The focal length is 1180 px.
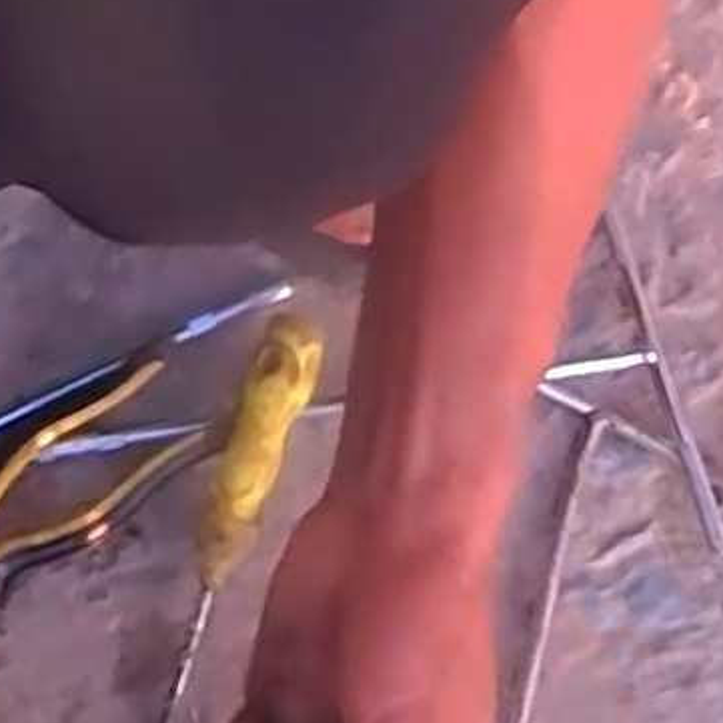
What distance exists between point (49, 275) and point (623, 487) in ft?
0.942

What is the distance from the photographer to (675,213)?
1.931 feet

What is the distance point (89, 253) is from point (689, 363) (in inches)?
11.46

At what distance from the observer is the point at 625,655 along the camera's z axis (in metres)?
0.543

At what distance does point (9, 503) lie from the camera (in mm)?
522

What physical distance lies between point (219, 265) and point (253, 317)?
0.031m

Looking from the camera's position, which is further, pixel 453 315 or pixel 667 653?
pixel 667 653

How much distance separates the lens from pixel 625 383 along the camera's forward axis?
56.8 centimetres

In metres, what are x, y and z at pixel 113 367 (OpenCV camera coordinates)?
(-0.110, 0.002, 0.516)

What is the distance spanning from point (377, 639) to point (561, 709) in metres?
0.197

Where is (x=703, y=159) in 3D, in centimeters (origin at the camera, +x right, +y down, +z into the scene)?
(17.0, -10.3, 60.4)

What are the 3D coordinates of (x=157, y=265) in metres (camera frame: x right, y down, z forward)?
(-0.098, -0.046, 0.552)

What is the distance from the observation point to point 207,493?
1.742 feet

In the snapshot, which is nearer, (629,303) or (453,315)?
(453,315)

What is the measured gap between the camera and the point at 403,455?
15.02 inches

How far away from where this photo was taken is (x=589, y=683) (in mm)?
536

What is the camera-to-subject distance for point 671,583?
555 mm

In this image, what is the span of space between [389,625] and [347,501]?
4.3 cm

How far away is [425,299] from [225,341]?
197 millimetres

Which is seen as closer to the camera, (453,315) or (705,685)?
(453,315)

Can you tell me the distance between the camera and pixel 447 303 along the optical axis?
379mm
